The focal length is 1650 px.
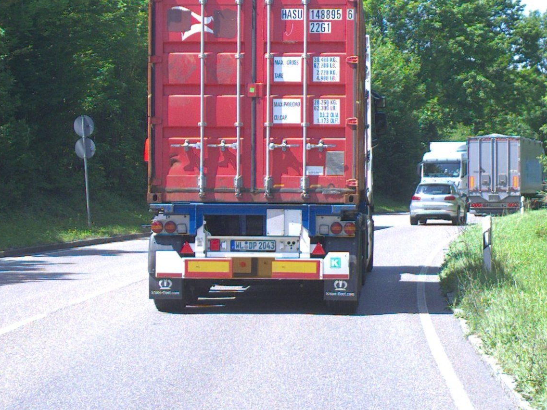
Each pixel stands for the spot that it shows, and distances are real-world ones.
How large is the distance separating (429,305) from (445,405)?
8.03 meters

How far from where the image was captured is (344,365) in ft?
41.5

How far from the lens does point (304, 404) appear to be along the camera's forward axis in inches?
412

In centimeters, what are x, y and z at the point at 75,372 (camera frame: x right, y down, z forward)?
(-146, 123, 1212)

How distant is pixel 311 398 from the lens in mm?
10889

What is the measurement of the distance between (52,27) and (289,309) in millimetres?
35975

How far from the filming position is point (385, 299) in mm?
19196

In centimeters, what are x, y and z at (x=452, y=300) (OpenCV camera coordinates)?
(209, 111, 1928)

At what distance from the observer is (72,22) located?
52955 mm

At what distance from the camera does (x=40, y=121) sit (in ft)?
162

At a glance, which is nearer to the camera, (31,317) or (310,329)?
(310,329)

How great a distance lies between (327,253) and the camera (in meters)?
18.2

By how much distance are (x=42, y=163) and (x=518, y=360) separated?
129 feet

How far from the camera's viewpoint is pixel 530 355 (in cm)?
1214

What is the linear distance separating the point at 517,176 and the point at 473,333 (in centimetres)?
6326

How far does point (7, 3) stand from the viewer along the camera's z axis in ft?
163

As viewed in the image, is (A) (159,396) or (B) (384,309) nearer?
(A) (159,396)

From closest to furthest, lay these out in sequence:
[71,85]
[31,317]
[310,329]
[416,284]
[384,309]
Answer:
1. [310,329]
2. [31,317]
3. [384,309]
4. [416,284]
5. [71,85]

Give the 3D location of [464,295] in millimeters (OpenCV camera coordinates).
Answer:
(2240, 1053, 19286)

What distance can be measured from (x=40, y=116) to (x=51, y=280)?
27.8 m

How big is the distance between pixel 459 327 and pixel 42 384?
18.0ft

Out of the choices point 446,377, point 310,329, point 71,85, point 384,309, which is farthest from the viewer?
point 71,85

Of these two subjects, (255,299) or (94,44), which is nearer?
(255,299)
